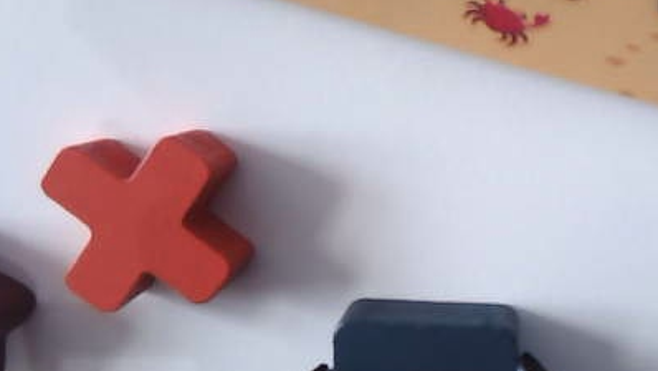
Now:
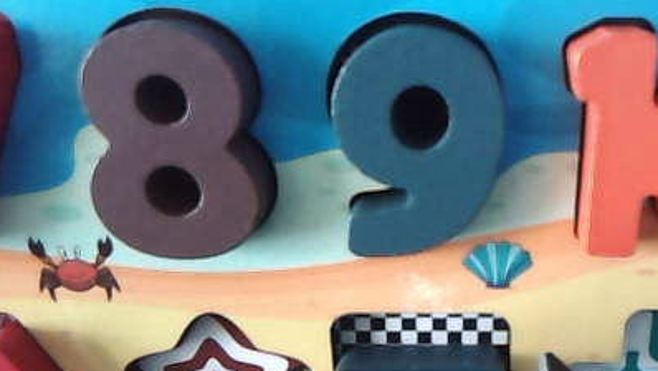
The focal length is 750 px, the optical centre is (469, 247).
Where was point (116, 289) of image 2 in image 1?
out of view
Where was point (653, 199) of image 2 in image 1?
out of view
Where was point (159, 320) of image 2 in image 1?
out of view
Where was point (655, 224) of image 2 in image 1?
out of view
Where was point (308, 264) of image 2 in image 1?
out of view
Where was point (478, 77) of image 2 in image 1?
out of view
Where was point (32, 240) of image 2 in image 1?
out of view
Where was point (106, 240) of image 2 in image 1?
out of view
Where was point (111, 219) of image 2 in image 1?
out of view
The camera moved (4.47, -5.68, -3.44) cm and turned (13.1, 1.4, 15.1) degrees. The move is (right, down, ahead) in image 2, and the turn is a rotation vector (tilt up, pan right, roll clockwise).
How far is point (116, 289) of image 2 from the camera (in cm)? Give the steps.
Same point in image 1: out of view, so can't triangulate
Depth ≈ 13.8 cm
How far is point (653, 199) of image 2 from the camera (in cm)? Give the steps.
Same point in image 1: out of view, so can't triangulate
Depth ≈ 13.3 cm
